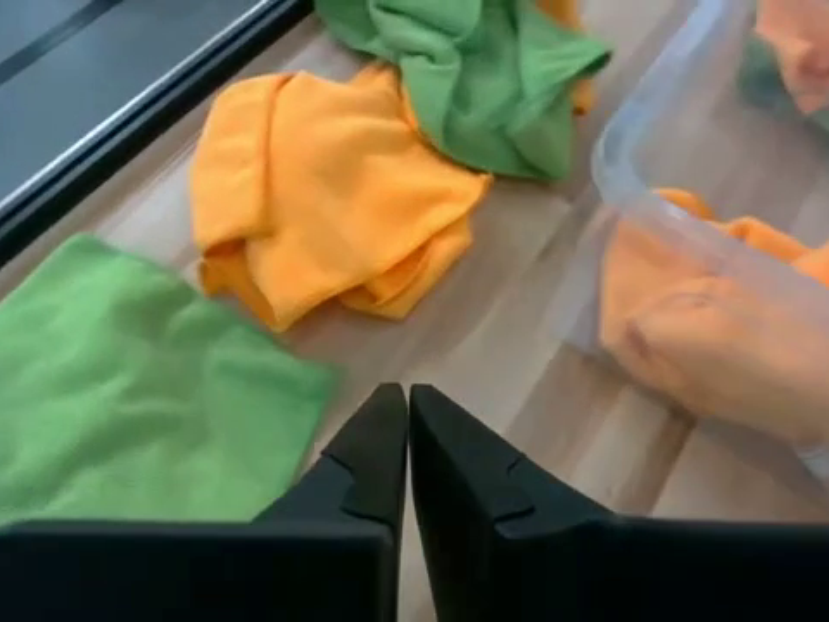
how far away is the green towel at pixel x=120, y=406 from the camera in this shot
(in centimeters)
roughly 28.1 cm
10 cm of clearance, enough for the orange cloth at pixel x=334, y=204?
no
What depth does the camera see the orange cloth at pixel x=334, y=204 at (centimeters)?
roughly 34.4 cm
